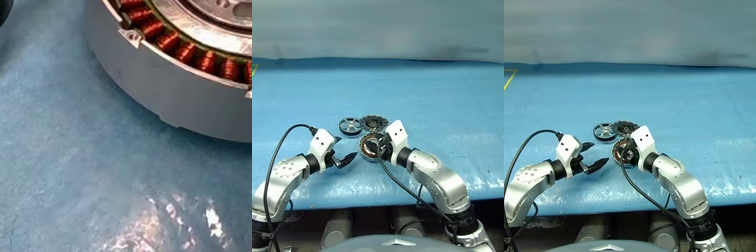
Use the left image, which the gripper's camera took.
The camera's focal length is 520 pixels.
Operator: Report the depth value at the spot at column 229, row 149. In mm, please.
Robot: About 157 millimetres from the camera.
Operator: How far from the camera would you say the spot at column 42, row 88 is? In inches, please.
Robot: That's 6.2 inches.
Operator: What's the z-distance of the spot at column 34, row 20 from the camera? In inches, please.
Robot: I'd say 6.7 inches.
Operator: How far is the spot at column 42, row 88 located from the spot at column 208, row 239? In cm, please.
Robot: About 6.3 centimetres.
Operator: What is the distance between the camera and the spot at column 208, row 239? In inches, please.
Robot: 5.6 inches from the camera.
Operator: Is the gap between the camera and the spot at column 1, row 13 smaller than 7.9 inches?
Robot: Yes.
